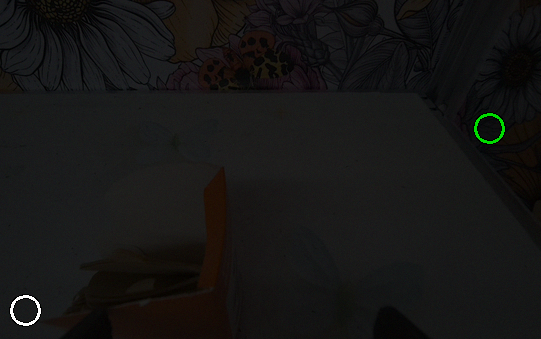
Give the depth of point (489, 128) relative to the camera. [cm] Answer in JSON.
{"value_cm": 39.6}
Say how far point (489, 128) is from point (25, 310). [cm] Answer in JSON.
{"value_cm": 53.8}
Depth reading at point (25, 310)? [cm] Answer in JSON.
{"value_cm": 18.2}
